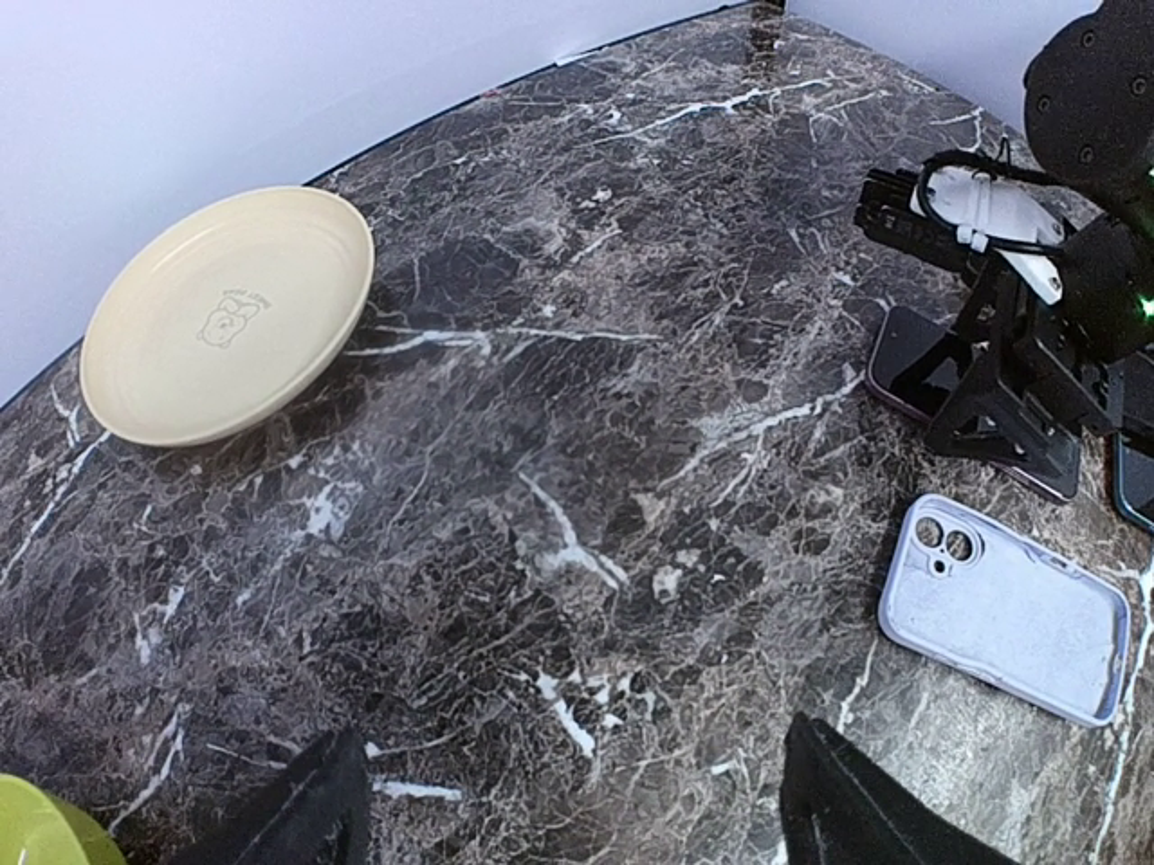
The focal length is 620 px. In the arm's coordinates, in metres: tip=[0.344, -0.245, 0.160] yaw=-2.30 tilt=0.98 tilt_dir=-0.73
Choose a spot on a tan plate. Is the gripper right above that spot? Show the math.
Tan plate: pixel (238, 305)
Where the gripper would land: (577, 774)
Gap right in the image ≈ -0.203 m
Gap up in the image ≈ 0.248 m
Image right, in the arm's axes = (cos(yaw), sin(yaw)) = (cos(-2.30), sin(-2.30)) = (-0.666, -0.746)
Image up, in the arm's axes = (-sin(yaw), cos(yaw)) = (0.746, -0.666)
Move = gap right × image right + gap up × image up = -0.203 × (-0.666, -0.746) + 0.248 × (0.746, -0.666) = (0.320, -0.014) m
Goal = tip + move = (0.344, -0.245) + (0.320, -0.014) = (0.664, -0.259) m
Length of the move = √(0.320² + (-0.014)²) = 0.320 m
Lined up (within 0.02 m)? 0.320 ≥ 0.02, so no
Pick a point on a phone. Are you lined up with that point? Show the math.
Phone: pixel (979, 599)
Where the gripper would land: (577, 774)
Gap right in the image ≈ 0.194 m
Gap up in the image ≈ 0.056 m
Image right, in the arm's axes = (cos(yaw), sin(yaw)) = (cos(-2.30), sin(-2.30)) = (-0.666, -0.746)
Image up, in the arm's axes = (-sin(yaw), cos(yaw)) = (0.746, -0.666)
Move = gap right × image right + gap up × image up = 0.194 × (-0.666, -0.746) + 0.056 × (0.746, -0.666) = (-0.087, -0.182) m
Goal = tip + move = (0.344, -0.245) + (-0.087, -0.182) = (0.257, -0.427) m
Length of the move = √((-0.087)² + (-0.182)²) = 0.202 m
Lined up (within 0.02 m)? 0.202 ≥ 0.02, so no
